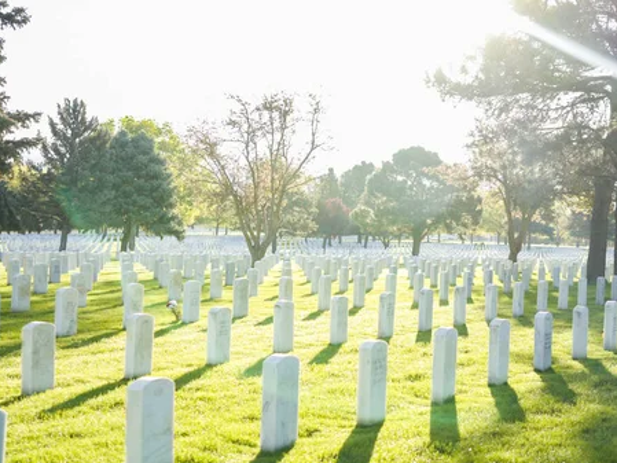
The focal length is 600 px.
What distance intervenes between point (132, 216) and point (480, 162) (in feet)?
71.7

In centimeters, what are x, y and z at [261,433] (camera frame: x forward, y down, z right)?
(469, 158, -36)

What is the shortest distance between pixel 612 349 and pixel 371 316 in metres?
4.60

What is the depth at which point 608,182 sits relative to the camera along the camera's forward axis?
21.9 m

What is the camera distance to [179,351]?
28.0 feet

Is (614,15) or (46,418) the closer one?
(46,418)

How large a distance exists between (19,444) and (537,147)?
52.9 feet

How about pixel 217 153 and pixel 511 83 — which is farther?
pixel 217 153

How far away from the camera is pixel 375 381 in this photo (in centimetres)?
532

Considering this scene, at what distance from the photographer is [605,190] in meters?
22.6

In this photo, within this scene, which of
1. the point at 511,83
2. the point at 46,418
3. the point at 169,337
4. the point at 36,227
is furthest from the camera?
the point at 36,227

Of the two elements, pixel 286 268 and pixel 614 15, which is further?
pixel 286 268

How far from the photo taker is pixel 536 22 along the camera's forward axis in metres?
14.6

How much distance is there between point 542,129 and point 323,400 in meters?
14.3

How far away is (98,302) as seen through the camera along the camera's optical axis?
44.1ft

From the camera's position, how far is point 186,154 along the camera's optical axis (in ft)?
85.0

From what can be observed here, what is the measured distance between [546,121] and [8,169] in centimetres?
1543

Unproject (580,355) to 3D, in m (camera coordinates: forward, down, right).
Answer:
(8.51, 1.76, 3.88)

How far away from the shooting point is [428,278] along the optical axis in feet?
72.7

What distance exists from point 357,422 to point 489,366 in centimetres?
231

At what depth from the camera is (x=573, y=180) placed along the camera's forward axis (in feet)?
68.9

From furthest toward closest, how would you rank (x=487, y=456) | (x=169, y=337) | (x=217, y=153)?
(x=217, y=153) > (x=169, y=337) > (x=487, y=456)

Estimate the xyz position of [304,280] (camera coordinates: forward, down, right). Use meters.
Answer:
(20.52, 1.69, -0.14)
